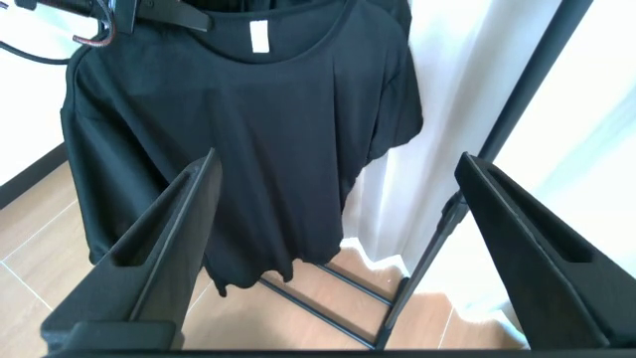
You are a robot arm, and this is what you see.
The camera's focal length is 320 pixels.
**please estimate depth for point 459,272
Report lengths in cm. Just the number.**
105.2

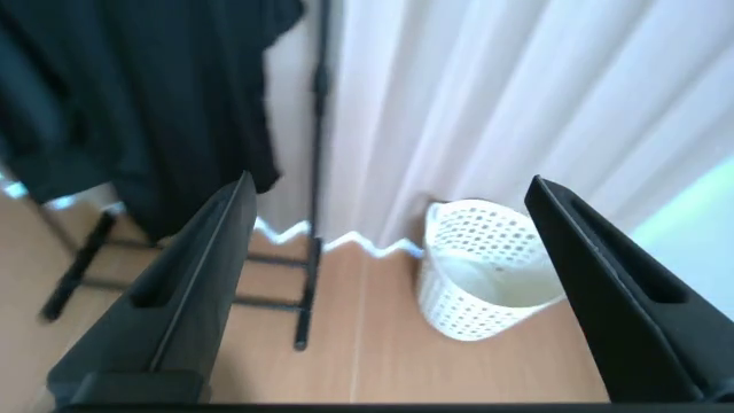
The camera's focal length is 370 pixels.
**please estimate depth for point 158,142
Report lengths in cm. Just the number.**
74.5

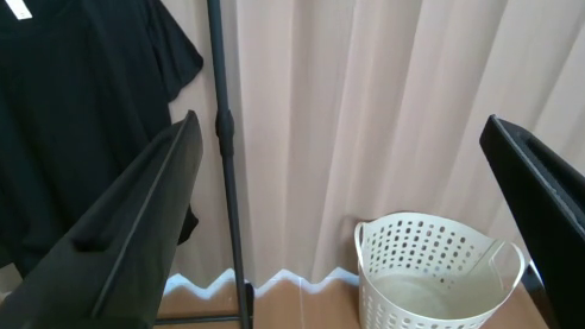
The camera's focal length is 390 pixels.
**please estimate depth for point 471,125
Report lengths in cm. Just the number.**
98.6

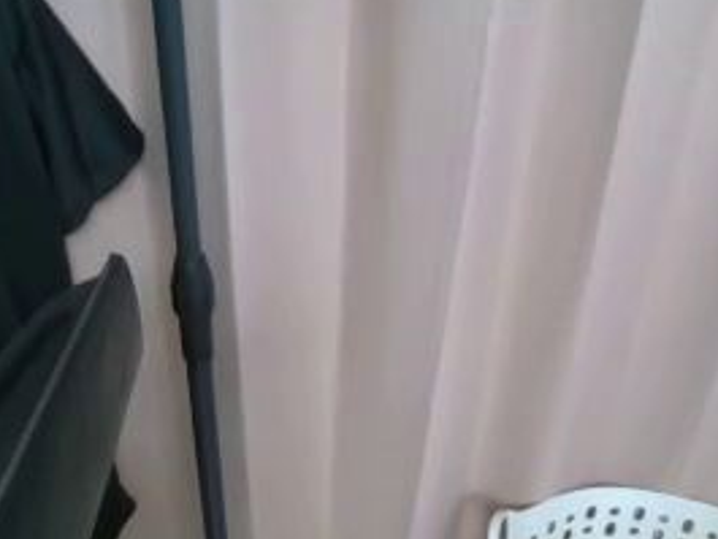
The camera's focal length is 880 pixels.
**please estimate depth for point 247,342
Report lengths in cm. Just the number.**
102.8

